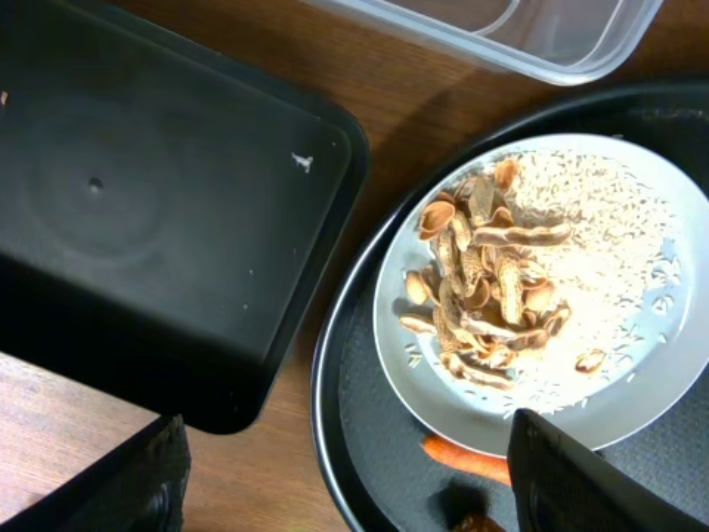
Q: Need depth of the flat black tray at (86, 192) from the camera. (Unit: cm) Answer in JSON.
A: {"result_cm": 26.6}
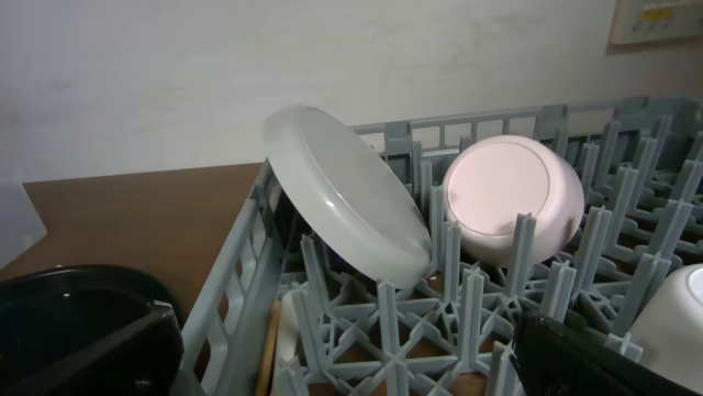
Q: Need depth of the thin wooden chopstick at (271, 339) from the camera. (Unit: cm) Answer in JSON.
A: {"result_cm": 27.5}
